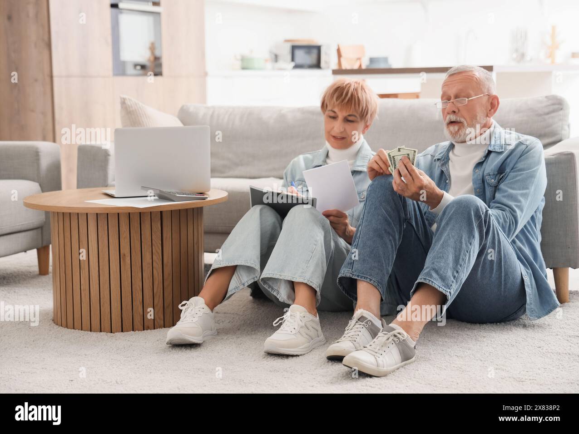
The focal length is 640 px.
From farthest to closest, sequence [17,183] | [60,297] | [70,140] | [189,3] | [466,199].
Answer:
[189,3], [70,140], [17,183], [60,297], [466,199]

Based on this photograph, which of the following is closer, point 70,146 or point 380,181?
point 380,181

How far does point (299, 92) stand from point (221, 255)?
188 inches

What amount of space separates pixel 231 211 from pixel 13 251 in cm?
93

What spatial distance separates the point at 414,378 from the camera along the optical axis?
156cm

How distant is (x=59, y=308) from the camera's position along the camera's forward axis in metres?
2.04

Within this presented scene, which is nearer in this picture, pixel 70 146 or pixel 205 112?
pixel 205 112

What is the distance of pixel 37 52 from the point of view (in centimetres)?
422

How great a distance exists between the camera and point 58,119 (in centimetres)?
429

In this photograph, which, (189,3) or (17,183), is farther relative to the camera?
(189,3)

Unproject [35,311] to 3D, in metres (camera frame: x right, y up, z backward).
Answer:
(-0.89, -0.33, -2.24)

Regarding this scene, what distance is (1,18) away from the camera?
13.8ft

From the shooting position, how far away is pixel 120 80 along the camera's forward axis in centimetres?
475

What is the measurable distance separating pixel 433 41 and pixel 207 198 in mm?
5159

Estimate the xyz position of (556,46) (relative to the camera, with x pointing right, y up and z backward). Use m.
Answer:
(2.47, 1.58, -5.91)

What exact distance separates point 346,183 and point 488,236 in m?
0.44

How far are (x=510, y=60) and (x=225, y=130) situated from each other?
13.2 feet

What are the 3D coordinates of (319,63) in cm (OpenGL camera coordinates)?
(31, 155, -649)

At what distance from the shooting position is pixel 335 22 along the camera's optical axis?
6.99 m

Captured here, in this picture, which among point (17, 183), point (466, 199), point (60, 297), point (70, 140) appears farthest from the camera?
point (70, 140)

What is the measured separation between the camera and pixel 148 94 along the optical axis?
500 cm

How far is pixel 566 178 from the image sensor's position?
2.19m

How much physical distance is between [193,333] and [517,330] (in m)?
0.98
